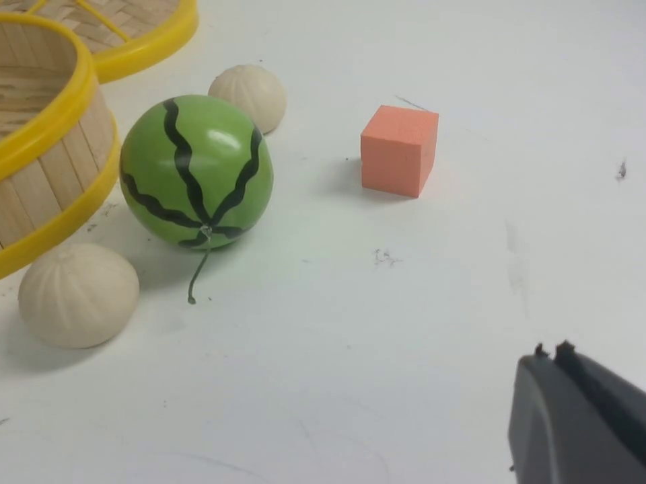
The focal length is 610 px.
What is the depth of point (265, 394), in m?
0.25
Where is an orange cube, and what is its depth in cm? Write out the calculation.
Pixel: (398, 135)
Edges: (391, 192), (402, 107)
Size in the image = sqrt((402 - 391)**2 + (192 - 107)**2) = 86 px
True size ~ 4.7 cm
Depth = focal length * true size / size in the image = 610 * 4.7 / 86 = 33.3 cm
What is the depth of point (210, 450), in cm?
23.4
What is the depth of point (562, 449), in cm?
8.4
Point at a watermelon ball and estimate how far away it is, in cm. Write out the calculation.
Pixel: (195, 162)
Edges: (154, 106), (237, 237)
Size in the image = sqrt((237 - 154)**2 + (237 - 106)**2) = 155 px
True size ~ 7.2 cm
Depth = focal length * true size / size in the image = 610 * 7.2 / 155 = 28.3 cm
